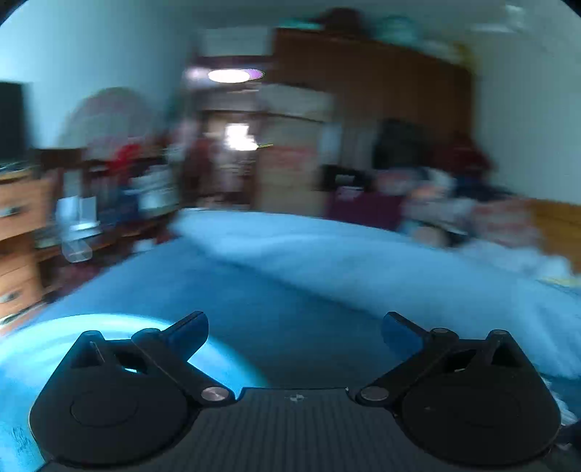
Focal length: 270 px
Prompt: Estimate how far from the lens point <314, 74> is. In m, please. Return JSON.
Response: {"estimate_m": 2.00}

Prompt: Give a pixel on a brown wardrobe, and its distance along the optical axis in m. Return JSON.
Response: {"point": [381, 94], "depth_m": 1.99}

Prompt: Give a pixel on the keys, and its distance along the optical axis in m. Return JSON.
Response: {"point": null, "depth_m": null}

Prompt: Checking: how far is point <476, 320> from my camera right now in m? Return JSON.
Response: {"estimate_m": 0.61}

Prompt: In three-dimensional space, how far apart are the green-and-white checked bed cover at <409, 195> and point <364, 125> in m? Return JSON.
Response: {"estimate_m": null}

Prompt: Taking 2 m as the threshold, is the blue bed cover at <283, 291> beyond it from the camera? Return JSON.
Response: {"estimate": false}

